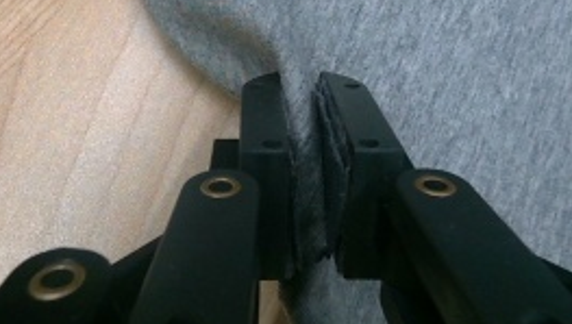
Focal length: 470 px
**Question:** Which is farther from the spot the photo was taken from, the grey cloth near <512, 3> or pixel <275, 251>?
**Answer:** grey cloth near <512, 3>

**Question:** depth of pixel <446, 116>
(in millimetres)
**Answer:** 101

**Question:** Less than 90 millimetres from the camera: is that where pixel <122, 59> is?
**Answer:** No.

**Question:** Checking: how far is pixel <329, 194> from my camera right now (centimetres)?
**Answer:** 8.9

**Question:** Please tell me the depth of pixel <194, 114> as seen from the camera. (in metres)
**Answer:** 0.113

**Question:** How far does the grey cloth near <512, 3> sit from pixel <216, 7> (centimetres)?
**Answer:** 7.0

